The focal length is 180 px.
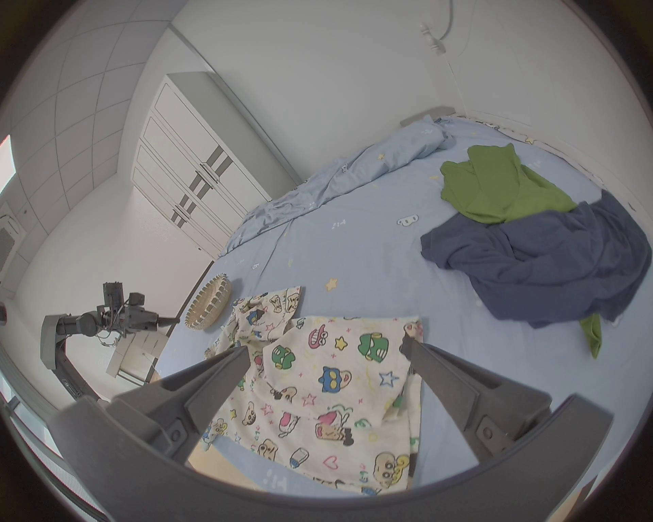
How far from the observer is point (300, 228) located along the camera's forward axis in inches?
28.33

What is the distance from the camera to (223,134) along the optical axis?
1.107 m

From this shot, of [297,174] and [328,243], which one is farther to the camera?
[297,174]

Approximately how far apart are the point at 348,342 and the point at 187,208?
2.264 meters

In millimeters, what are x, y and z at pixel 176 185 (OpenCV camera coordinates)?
(-1597, -814, 1440)

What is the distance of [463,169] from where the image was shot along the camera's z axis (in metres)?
0.303

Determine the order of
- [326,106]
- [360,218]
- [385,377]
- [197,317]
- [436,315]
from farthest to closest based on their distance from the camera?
[326,106] > [197,317] > [360,218] > [436,315] > [385,377]

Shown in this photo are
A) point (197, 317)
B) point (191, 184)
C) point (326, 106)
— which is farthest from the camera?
point (191, 184)

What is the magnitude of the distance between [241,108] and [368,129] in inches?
48.22

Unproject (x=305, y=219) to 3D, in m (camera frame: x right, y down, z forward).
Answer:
(-0.092, -0.186, 0.763)

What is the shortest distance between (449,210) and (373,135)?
142.3 cm

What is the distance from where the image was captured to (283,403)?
0.796ft

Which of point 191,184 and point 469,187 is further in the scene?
point 191,184

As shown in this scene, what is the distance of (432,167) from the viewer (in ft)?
1.602

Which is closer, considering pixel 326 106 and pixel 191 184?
pixel 326 106

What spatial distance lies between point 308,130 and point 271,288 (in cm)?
156.1

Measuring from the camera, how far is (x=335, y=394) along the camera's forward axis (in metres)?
0.219

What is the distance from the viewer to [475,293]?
0.211m

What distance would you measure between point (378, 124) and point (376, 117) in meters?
0.064

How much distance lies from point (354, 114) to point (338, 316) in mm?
1659

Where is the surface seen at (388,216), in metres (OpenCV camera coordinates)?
(0.167, -0.121, 0.450)

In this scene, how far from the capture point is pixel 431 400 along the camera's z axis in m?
0.160

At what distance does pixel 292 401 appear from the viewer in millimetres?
236
